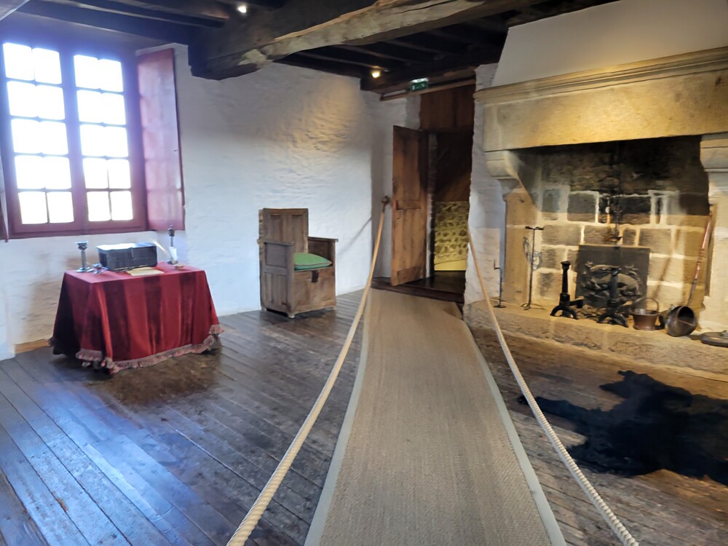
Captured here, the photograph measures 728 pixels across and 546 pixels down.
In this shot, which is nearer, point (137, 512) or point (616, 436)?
point (137, 512)

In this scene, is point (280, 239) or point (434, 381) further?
point (280, 239)

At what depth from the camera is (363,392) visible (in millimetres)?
3066

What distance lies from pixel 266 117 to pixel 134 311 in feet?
8.61

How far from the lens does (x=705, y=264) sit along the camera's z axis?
361 cm

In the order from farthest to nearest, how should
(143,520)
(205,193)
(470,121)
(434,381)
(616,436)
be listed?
(470,121) > (205,193) > (434,381) > (616,436) > (143,520)

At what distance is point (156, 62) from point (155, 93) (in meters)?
0.28

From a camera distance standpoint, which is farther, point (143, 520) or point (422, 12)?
point (422, 12)

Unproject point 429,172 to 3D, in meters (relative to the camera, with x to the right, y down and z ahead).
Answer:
(0.90, -1.38, 6.64)

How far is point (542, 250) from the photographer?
4523mm

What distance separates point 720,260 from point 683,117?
3.37 ft

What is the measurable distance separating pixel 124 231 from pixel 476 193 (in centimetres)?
351

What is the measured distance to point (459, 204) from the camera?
737cm

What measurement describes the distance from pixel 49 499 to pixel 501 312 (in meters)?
3.55

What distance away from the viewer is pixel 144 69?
455 cm

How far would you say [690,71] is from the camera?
10.3 feet

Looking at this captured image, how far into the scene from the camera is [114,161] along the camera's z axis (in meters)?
4.50

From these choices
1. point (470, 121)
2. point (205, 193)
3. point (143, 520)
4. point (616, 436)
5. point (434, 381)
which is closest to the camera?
point (143, 520)

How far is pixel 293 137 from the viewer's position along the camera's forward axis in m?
5.41

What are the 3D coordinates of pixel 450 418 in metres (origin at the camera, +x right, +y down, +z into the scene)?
(0.49, 0.83, 2.72)

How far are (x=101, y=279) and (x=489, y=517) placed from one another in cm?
295

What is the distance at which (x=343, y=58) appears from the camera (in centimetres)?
521

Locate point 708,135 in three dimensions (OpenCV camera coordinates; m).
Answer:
(2.28, -0.91, 3.18)
